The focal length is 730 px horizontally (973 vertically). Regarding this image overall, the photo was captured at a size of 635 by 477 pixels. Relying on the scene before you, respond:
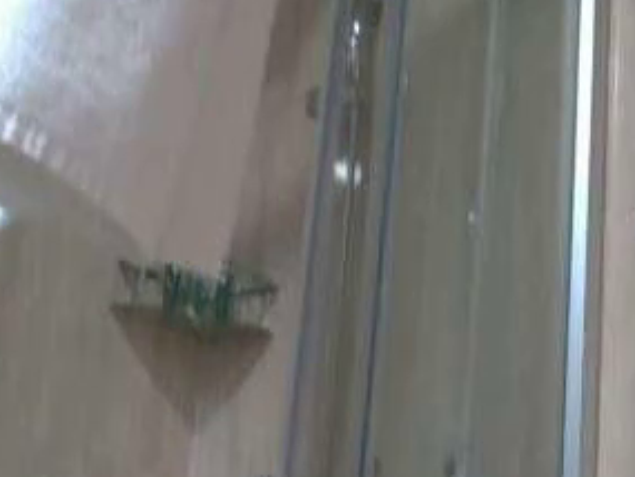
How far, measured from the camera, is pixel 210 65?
1.768 ft

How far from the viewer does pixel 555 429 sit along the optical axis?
901mm

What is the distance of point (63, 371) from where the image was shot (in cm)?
129.4

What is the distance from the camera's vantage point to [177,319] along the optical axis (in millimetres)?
1411

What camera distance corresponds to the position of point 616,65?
39.44 inches

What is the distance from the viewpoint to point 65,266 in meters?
1.33

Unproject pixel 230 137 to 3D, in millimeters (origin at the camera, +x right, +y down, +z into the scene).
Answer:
(-65, -59, 576)

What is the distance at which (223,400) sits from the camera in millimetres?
1410

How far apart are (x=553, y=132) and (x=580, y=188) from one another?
75mm

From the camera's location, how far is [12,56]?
0.47m

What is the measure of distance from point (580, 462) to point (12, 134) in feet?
2.35

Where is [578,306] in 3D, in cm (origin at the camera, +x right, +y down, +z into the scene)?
(34.3, 6.5, 91.3)

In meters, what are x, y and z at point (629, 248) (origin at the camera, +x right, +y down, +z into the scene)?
(0.415, 0.009, 0.920)

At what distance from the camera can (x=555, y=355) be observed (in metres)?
0.92
